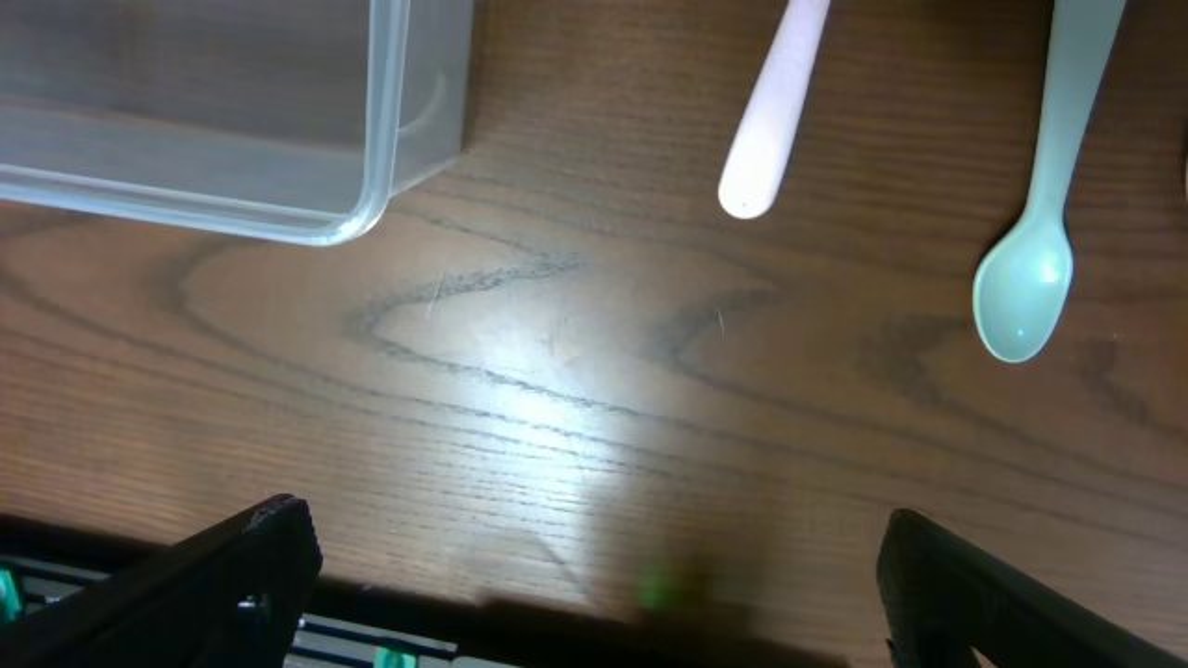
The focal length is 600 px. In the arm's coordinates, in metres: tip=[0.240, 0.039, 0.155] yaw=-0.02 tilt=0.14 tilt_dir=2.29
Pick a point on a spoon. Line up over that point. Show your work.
Spoon: pixel (1025, 271)
Where the gripper would land: (628, 285)
Offset right in the picture ≈ 0.150 m
Offset up in the picture ≈ 0.013 m
Picture right, in the arm's axes = (cos(yaw), sin(yaw)) = (cos(-0.02), sin(-0.02)) = (1.000, -0.020)
Picture up, in the arm's axes = (-sin(yaw), cos(yaw)) = (0.020, 1.000)
Move = offset right × picture right + offset up × picture up = 0.150 × (1.000, -0.020) + 0.013 × (0.020, 1.000) = (0.150, 0.010) m
New position = tip + move = (0.240, 0.039) + (0.150, 0.010) = (0.390, 0.049) m
Length of the move = √(0.150² + 0.010²) = 0.150 m
Lined up before the move (within 0.02 m)? 0.150 ≥ 0.02, so no
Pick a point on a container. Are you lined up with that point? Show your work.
Container: pixel (242, 117)
Where the gripper would land: (628, 285)
Offset right in the picture ≈ -0.160 m
Offset up in the picture ≈ 0.068 m
Picture right, in the arm's axes = (cos(yaw), sin(yaw)) = (cos(-0.02), sin(-0.02)) = (1.000, -0.020)
Picture up, in the arm's axes = (-sin(yaw), cos(yaw)) = (0.020, 1.000)
Move = offset right × picture right + offset up × picture up = -0.160 × (1.000, -0.020) + 0.068 × (0.020, 1.000) = (-0.159, 0.071) m
New position = tip + move = (0.240, 0.039) + (-0.159, 0.071) = (0.081, 0.110) m
Length of the move = √((-0.159)² + 0.071²) = 0.174 m
Lined up (within 0.02 m)? 0.174 ≥ 0.02, so no
